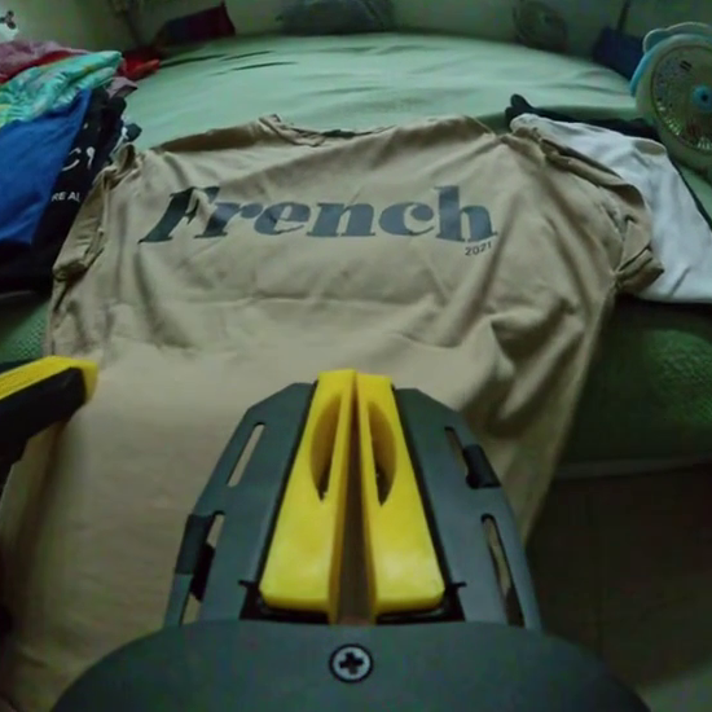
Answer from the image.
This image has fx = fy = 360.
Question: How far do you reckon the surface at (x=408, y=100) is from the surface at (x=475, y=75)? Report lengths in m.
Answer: About 0.317m

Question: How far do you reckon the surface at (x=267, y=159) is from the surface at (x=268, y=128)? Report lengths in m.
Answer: About 0.084m

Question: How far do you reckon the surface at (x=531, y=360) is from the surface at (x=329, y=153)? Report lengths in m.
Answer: About 0.338m

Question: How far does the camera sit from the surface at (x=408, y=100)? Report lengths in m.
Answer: About 0.533m

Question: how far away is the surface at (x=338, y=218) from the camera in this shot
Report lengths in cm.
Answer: About 35.4cm

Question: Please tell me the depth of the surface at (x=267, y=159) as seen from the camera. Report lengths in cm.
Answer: About 42.3cm

